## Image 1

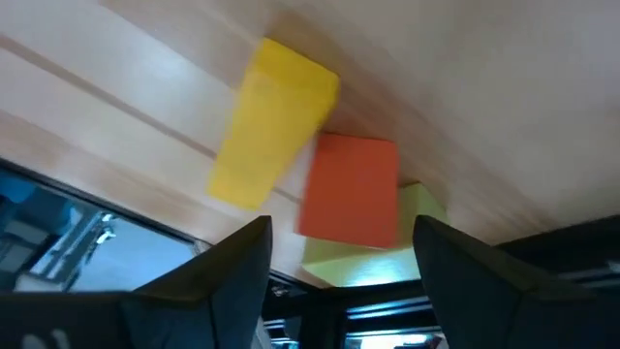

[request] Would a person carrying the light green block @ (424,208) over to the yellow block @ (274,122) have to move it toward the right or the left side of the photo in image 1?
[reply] left
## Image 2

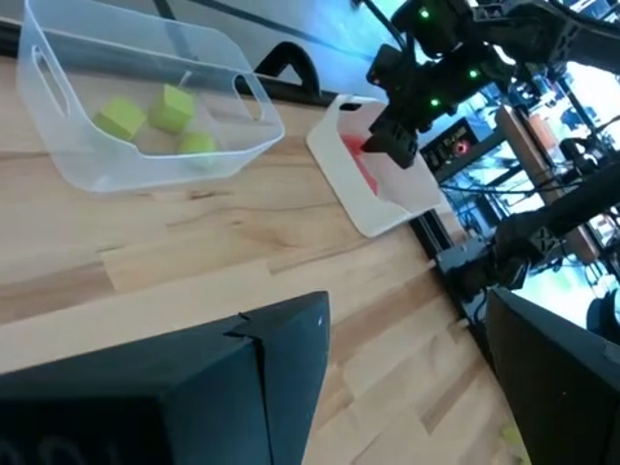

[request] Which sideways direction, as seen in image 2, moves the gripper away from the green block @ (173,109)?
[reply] right
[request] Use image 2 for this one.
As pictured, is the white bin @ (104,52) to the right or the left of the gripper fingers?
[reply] left
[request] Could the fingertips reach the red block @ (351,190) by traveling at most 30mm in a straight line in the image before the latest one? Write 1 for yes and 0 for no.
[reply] 1
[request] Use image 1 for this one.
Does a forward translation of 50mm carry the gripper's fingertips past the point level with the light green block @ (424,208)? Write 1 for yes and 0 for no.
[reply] 1
